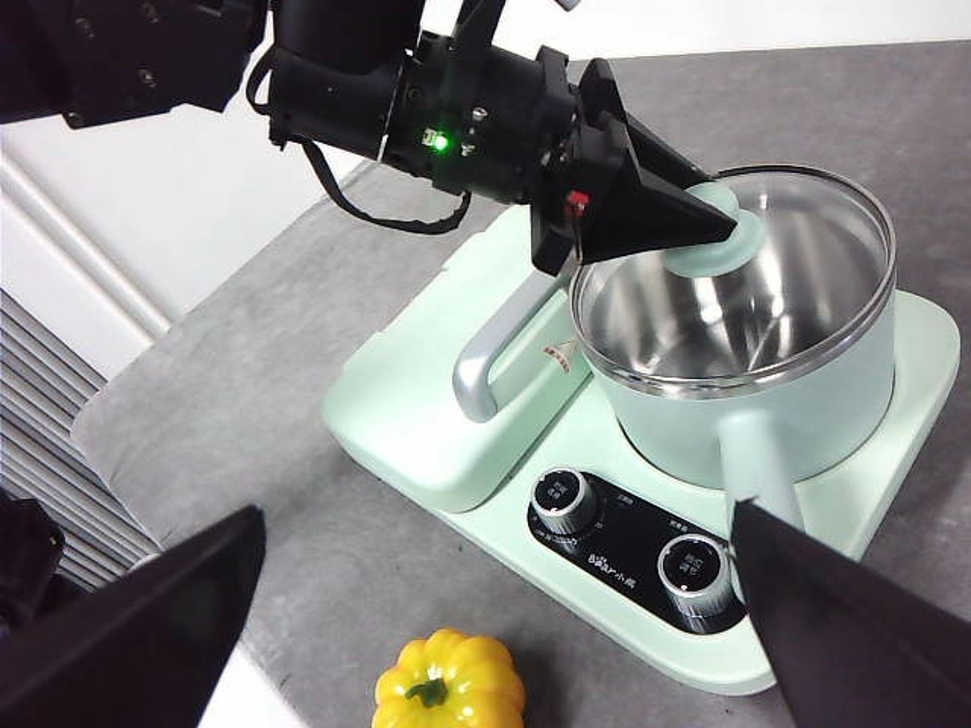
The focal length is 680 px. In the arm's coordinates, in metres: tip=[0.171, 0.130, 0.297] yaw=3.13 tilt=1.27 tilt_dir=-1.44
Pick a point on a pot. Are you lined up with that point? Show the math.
Pot: pixel (788, 408)
Going straight down, the gripper lands: below the picture
Error right in the picture ≈ 0.072 m
Error up in the picture ≈ 0.151 m
Picture right, in the arm's axes = (cos(yaw), sin(yaw)) = (cos(3.13), sin(3.13)) = (-1.000, 0.012)
Picture up, in the arm's axes = (-sin(yaw), cos(yaw)) = (-0.012, -1.000)
Move = error right × picture right + error up × picture up = 0.072 × (-1.000, 0.012) + 0.151 × (-0.012, -1.000) = (-0.074, -0.150) m
Goal = tip + move = (0.171, 0.130) + (-0.074, -0.150) = (0.097, -0.020) m
Length of the move = √((-0.074)² + (-0.150)²) = 0.167 m
Lined up (within 0.02 m)? 0.167 ≥ 0.02, so no
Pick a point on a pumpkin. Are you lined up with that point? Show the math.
Pumpkin: pixel (448, 684)
Going straight down, the gripper lands: below the picture
Error right in the picture ≈ -0.129 m
Error up in the picture ≈ 0.090 m
Picture right, in the arm's axes = (cos(yaw), sin(yaw)) = (cos(3.13), sin(3.13)) = (-1.000, 0.012)
Picture up, in the arm's axes = (-sin(yaw), cos(yaw)) = (-0.012, -1.000)
Move = error right × picture right + error up × picture up = -0.129 × (-1.000, 0.012) + 0.090 × (-0.012, -1.000) = (0.128, -0.092) m
Goal = tip + move = (0.171, 0.130) + (0.128, -0.092) = (0.299, 0.038) m
Length of the move = √(0.128² + (-0.092)²) = 0.158 m
Lined up (within 0.02 m)? 0.158 ≥ 0.02, so no
